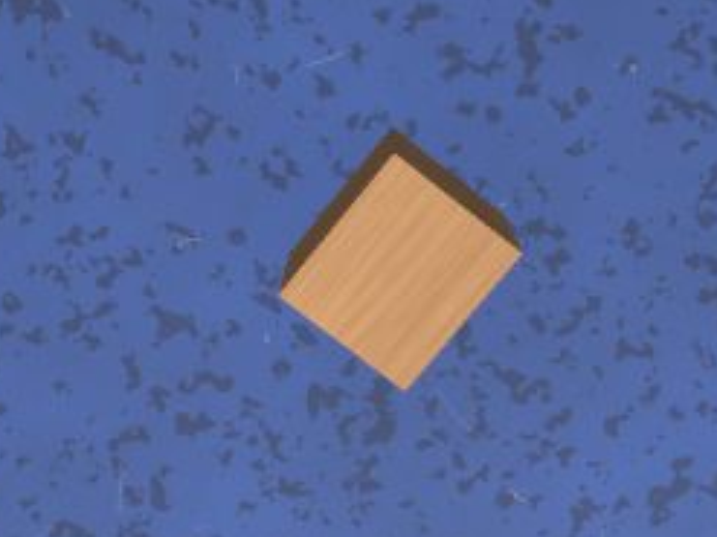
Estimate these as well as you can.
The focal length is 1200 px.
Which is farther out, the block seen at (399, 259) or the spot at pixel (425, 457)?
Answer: spot at pixel (425, 457)
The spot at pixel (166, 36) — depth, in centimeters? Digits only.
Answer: 28.1
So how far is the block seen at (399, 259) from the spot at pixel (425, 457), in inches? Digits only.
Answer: 2.8
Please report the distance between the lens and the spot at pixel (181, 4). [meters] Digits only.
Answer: 0.279
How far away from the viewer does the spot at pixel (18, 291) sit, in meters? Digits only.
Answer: 0.299
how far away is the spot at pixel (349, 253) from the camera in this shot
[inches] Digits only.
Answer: 10.2
